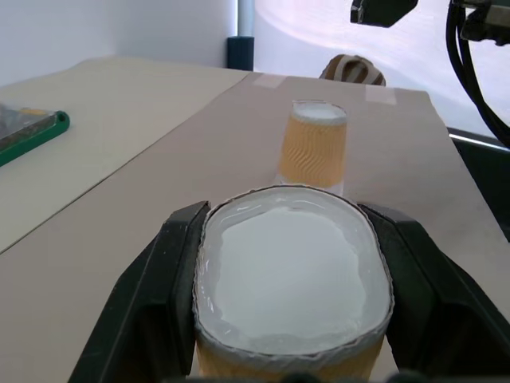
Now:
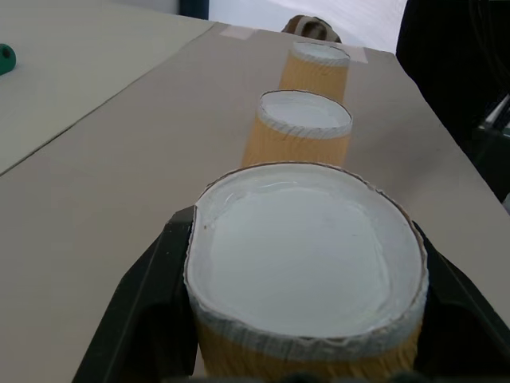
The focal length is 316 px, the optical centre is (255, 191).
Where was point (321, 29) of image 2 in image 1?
[362, 68]
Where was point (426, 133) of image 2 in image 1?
[448, 181]
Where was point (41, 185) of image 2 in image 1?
[60, 237]
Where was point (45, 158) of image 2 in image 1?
[70, 212]
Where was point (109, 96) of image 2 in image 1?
[137, 151]
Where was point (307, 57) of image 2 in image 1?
[302, 117]
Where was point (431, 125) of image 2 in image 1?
[456, 171]
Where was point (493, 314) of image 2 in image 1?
on the gripper
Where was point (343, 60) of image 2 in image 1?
[337, 117]
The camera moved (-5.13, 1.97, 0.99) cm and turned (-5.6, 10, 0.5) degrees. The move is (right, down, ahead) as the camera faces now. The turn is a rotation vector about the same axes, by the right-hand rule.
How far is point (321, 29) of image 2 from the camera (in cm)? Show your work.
Same point in image 1: (362, 68)
Lens distortion: small
Corrected for the turn = (362, 68) rotated by (5.6, -10, -0.5) degrees = (305, 36)
Parallax in x = 305 − 321 = -16 px
Pixels from centre = 305 − 255 = 50 px
Depth = (focal length × move right − pixels from centre × move ahead) ÷ parallax = (316 × (-5.13) − 50 × 0.99) ÷ (-16) = (-1621.08 − 49.5) ÷ (-16) = -1670.58 ÷ (-16) = 104.4 cm
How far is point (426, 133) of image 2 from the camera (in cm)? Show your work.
Same point in image 1: (448, 181)
Lens distortion: small
Corrected for the turn = (448, 181) rotated by (5.6, -10, -0.5) degrees = (380, 151)
Parallax in x = 380 − 426 = -46 px
Pixels from centre = 380 − 255 = 125 px
Depth = (focal length × move right − pixels from centre × move ahead) ÷ parallax = (316 × (-5.13) − 125 × 0.99) ÷ (-46) = (-1621.08 − 123.75) ÷ (-46) = -1744.83 ÷ (-46) = 37.9 cm
